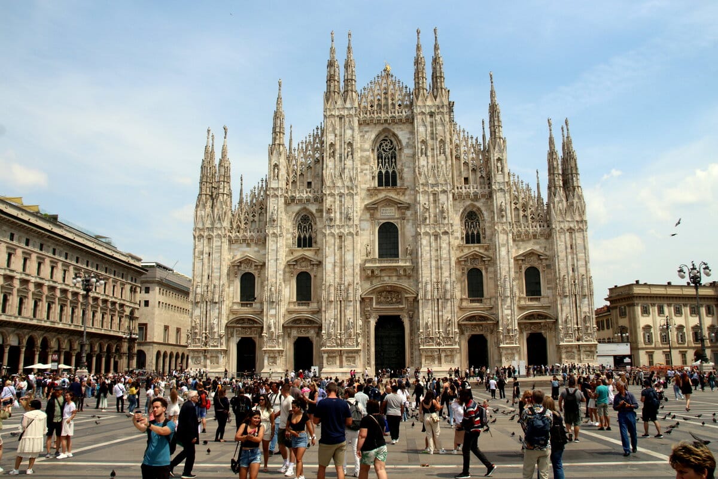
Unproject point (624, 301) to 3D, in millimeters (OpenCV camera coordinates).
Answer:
(27880, 6506, 66562)

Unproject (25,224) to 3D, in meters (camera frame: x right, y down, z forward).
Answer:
(-24.20, -1.11, 45.97)

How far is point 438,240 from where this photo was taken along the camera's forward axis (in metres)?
43.1

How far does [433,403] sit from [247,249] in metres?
33.1

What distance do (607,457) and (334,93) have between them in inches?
1472

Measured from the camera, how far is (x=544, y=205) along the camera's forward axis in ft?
146

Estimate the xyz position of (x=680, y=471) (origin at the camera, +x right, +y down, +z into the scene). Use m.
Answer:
(2.12, 1.53, 4.19)

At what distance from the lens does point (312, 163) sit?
1833 inches

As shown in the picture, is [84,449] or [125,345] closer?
[84,449]

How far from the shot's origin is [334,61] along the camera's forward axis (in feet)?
154

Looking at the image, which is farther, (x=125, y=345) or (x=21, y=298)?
(x=125, y=345)

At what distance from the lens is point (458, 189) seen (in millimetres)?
44625

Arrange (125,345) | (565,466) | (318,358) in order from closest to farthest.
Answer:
(565,466) → (318,358) → (125,345)

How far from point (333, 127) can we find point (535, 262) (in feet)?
56.2

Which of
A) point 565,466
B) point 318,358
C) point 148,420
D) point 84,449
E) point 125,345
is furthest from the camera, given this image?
point 125,345

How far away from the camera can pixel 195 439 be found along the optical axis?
406 inches

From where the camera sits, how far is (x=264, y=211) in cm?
4606

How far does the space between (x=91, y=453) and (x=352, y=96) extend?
36119 millimetres

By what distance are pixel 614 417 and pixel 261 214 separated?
1215 inches

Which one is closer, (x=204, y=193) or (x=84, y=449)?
(x=84, y=449)

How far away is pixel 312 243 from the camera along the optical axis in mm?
45312

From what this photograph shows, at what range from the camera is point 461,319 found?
4278 cm

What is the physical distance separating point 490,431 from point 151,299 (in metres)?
61.6
